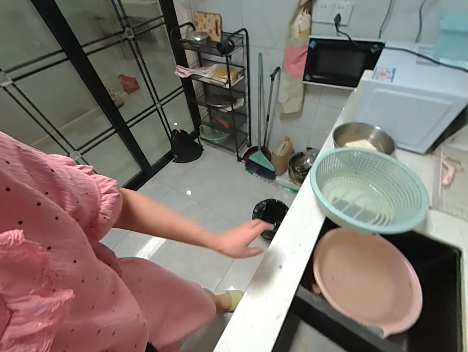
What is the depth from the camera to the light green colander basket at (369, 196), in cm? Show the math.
Opposite edges: (309, 178), (429, 203)
True size across the view: about 40.6 cm
Apparent size = sqrt((429 - 309)^2 + (203 - 178)^2) = 123 px
Focal length: about 200 px
Depth = focal length * true size / apparent size = 200 * 40.6 / 123 = 66.0 cm
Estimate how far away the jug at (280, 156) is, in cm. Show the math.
Opposite edges: (289, 137), (275, 173)
True size across the view: about 33.5 cm
Apparent size = sqrt((289 - 275)^2 + (173 - 137)^2) = 39 px
Depth = focal length * true size / apparent size = 200 * 33.5 / 39 = 171.8 cm
